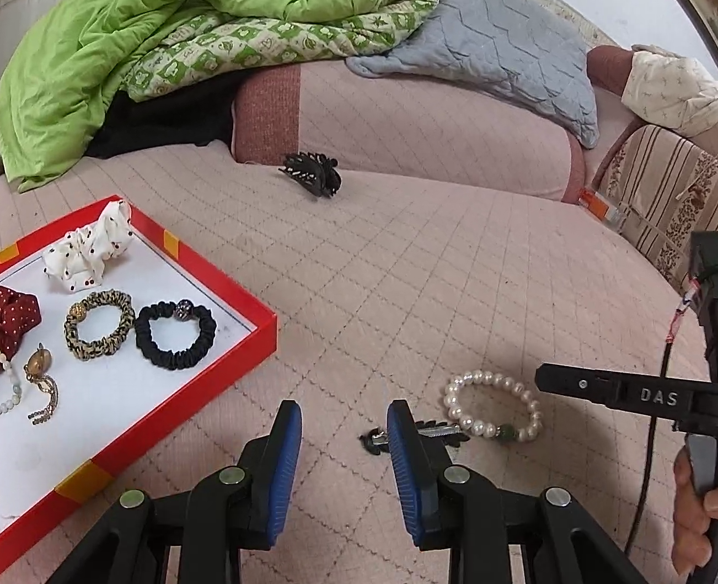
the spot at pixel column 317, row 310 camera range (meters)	0.25
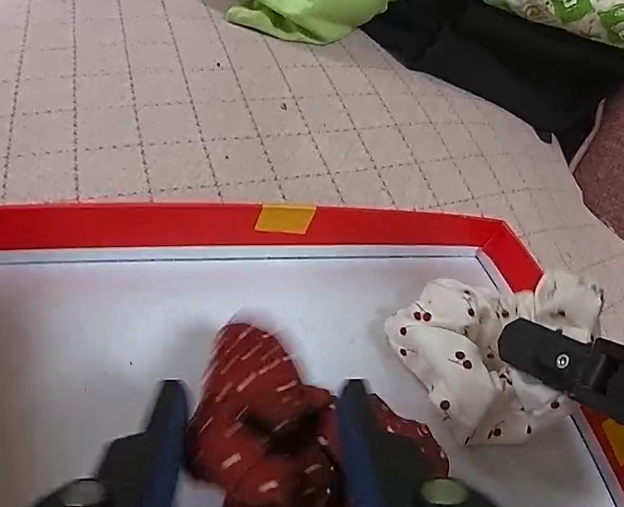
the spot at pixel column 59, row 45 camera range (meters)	0.28
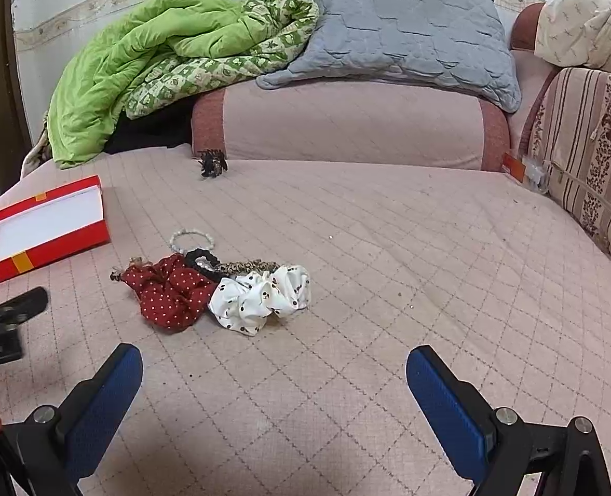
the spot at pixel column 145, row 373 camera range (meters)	0.22
